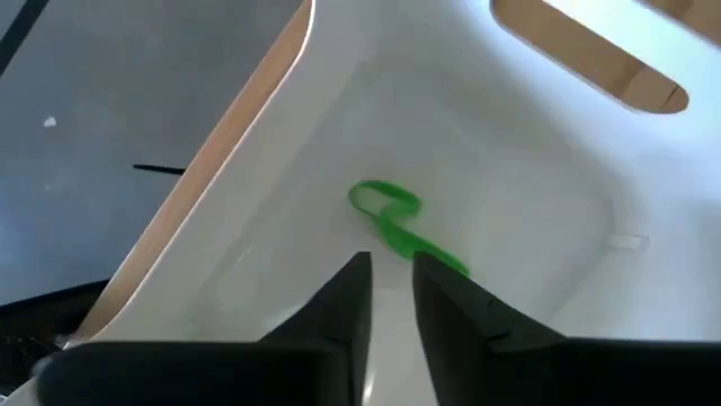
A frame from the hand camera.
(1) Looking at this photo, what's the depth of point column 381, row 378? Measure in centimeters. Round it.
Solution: 16 centimeters, roughly.
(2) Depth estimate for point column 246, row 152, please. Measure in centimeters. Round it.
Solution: Somewhere near 12 centimeters.
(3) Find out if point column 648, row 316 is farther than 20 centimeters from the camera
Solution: no
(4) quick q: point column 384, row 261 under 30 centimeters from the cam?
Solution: yes
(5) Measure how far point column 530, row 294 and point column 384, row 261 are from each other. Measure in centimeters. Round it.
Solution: approx 6 centimeters
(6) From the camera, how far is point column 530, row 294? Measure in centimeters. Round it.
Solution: 15 centimeters.
